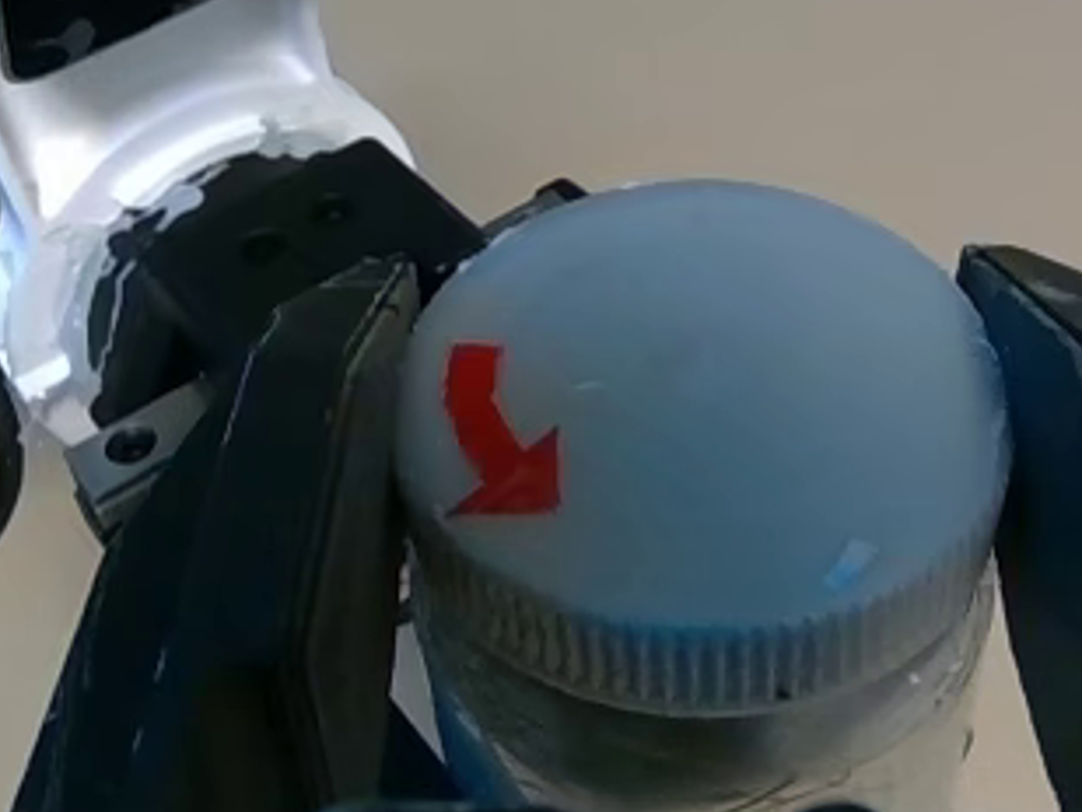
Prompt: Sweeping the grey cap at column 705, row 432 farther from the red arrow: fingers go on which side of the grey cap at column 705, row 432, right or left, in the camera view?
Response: left

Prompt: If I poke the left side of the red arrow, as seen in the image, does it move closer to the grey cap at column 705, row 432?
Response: yes

